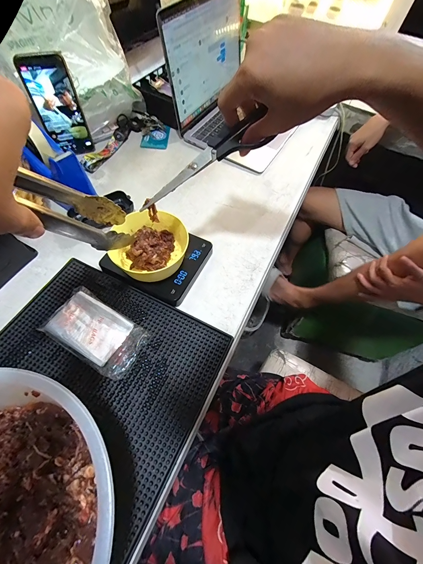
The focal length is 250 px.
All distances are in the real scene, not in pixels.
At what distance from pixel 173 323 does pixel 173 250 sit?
11.9 centimetres

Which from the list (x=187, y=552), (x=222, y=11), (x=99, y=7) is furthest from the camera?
(x=222, y=11)

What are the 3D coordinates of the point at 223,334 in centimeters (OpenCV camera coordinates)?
(1.8, 7.6, 36.8)

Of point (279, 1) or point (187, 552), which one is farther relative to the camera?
point (279, 1)

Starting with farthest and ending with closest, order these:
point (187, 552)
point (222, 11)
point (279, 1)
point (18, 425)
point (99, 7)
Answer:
point (279, 1) > point (222, 11) > point (99, 7) > point (187, 552) > point (18, 425)

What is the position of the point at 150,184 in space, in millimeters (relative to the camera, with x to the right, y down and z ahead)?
(-127, -202, 525)

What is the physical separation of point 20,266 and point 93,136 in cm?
33.8

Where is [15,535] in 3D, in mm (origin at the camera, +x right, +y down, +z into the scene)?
(-179, 233, 231)

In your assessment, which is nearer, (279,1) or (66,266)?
(66,266)

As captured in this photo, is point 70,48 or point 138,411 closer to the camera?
point 138,411

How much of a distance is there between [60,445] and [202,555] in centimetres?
31.1

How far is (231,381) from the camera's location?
52.1 centimetres

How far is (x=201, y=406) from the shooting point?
0.323 meters

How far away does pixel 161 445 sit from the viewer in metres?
0.299

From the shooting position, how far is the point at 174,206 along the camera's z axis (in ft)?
1.625

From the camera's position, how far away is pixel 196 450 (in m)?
0.492

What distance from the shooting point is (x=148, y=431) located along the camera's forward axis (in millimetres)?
306

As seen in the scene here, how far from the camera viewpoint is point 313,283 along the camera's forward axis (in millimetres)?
1278

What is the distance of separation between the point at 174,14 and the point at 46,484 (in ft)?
2.353

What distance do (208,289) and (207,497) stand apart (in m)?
0.354

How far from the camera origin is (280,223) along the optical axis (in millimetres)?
489

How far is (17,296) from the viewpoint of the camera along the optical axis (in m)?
0.388

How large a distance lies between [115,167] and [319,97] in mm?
453
